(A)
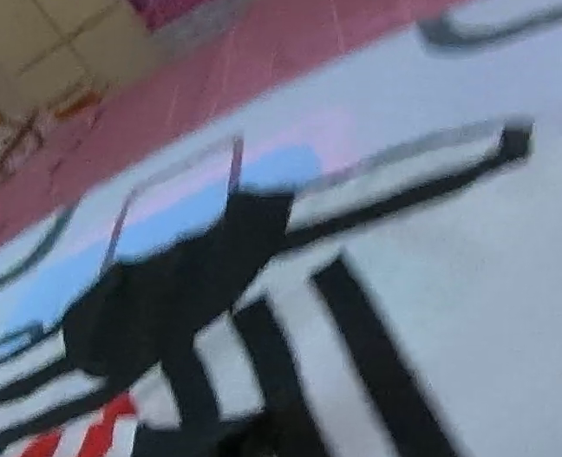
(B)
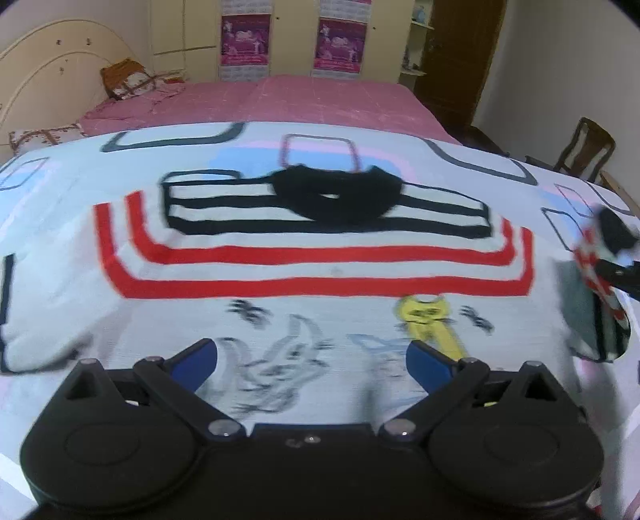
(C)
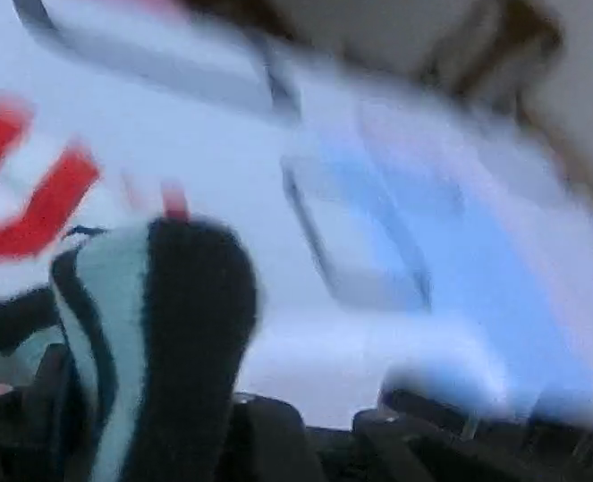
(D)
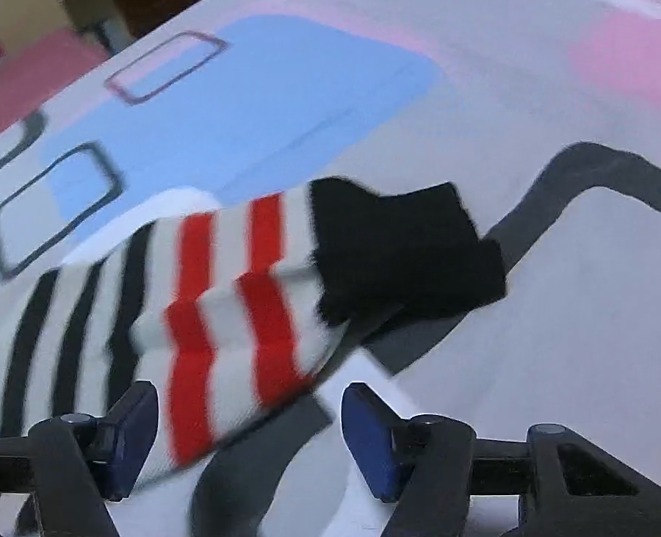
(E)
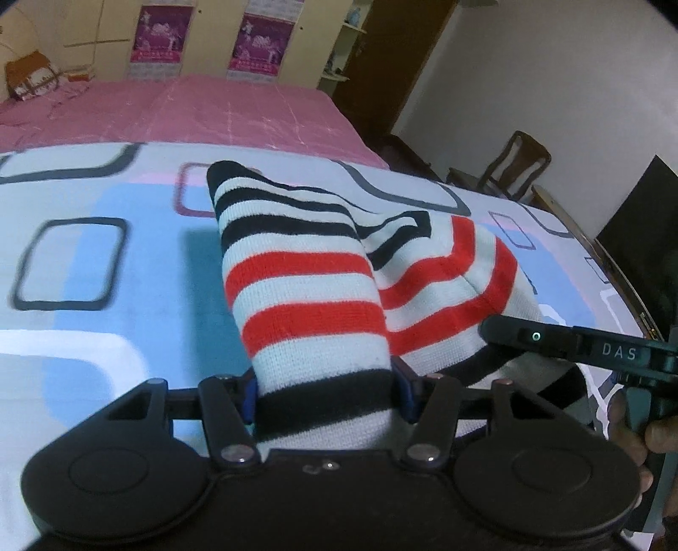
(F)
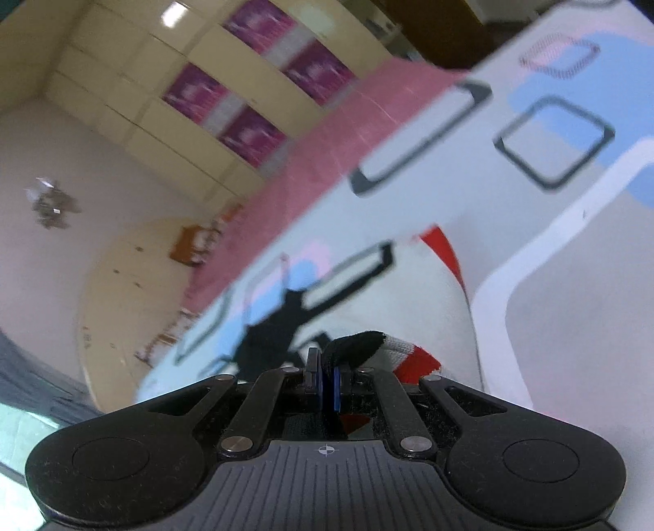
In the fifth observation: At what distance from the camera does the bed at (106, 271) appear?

approximately 193 millimeters

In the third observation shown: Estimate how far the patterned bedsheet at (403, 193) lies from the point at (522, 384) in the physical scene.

approximately 184 millimeters

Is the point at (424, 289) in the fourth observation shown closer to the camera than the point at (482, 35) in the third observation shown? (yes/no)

yes

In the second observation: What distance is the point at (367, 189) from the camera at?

approximately 325 millimeters

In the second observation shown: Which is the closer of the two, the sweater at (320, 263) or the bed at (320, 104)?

the sweater

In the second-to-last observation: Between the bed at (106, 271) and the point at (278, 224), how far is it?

approximately 153 millimeters

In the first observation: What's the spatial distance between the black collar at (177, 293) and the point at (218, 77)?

approximately 1178 millimeters

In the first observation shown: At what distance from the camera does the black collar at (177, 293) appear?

approximately 346 millimeters

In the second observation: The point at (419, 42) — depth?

approximately 1995 millimeters

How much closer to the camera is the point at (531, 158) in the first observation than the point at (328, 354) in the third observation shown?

48 millimeters

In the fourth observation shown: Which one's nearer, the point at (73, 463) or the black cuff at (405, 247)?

the point at (73, 463)

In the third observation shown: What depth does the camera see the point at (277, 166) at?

approximately 440 millimeters

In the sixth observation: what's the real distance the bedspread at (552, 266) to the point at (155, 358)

approximately 1480 millimeters

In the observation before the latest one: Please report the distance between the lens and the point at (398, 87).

approximately 2600 millimeters

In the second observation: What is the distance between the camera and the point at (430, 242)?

approximately 279 millimeters

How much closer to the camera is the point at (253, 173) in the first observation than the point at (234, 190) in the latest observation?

2025 millimeters

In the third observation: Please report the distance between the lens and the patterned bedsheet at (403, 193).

approximately 538 millimeters

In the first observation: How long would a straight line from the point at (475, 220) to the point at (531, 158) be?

approximately 44 millimeters

